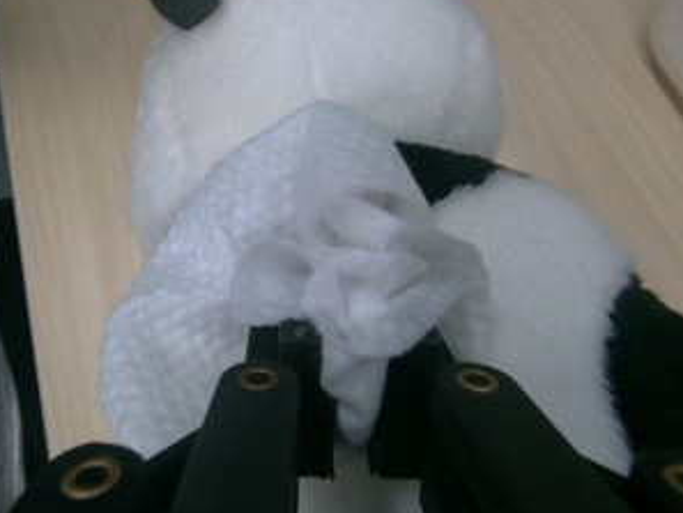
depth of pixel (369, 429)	3.2 inches
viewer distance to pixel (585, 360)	4.0 inches
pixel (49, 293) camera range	8.9 inches
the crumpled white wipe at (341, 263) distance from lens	3.3 inches
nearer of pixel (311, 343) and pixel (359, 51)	pixel (311, 343)
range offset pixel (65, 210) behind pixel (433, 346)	6.4 inches
